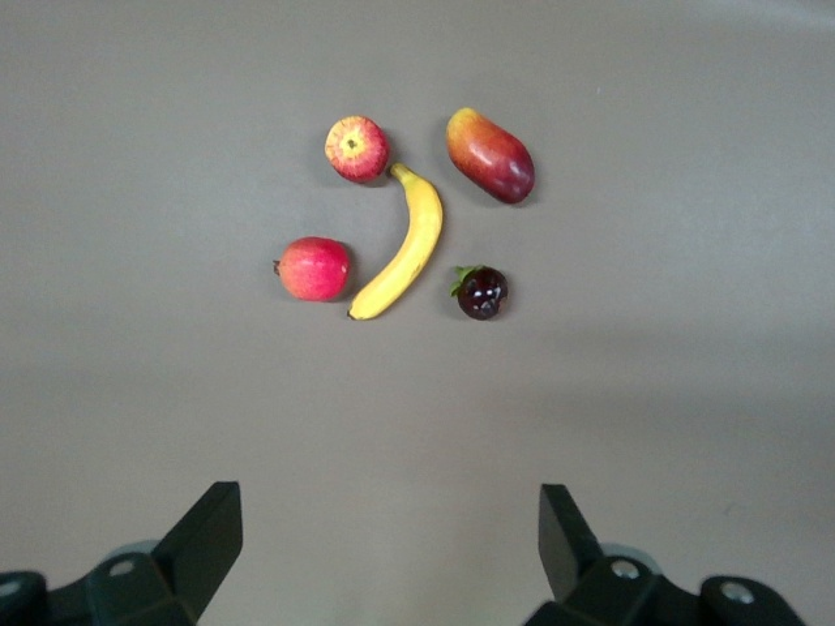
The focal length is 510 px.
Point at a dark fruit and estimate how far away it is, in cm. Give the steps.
Location: (479, 287)
Edge pixels: (452, 293), (506, 293)
Span in the image = 506 - 452 = 54 px
Real span ≈ 6.3 cm
Depth = focal length * real span / span in the image = 510 * 6.3 / 54 = 59.5 cm
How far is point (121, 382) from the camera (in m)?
0.671
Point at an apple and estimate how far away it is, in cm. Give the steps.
Location: (358, 142)
Edge pixels: (334, 125), (381, 173)
Span in the image = sqrt((381 - 334)^2 + (173 - 125)^2) = 67 px
Real span ≈ 7.2 cm
Depth = focal length * real span / span in the image = 510 * 7.2 / 67 = 54.8 cm
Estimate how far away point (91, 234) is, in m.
0.652
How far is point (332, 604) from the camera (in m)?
0.681
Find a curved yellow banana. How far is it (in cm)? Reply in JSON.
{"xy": [398, 274], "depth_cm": 58.6}
